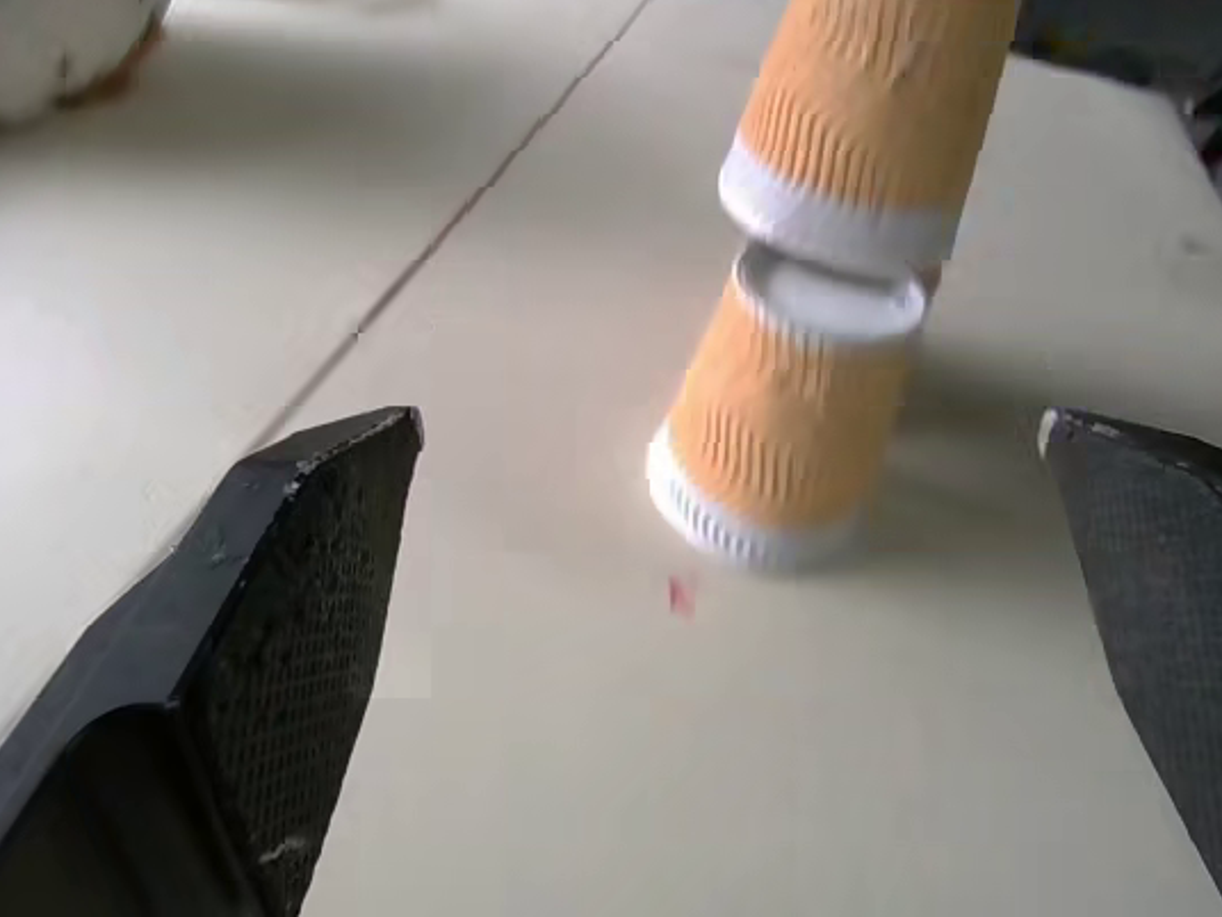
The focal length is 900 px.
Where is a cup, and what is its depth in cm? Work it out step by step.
Location: (860, 135)
Edge pixels: (772, 46), (991, 110)
Span in the image = √((991 - 772)² + (110 - 46)²) = 228 px
Physical span ≈ 5.8 cm
Distance from the camera = focal length · physical span / span in the image = 900 · 5.8 / 228 = 22.9 cm
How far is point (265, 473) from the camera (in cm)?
7.4
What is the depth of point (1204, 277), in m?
0.459
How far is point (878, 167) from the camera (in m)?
0.224
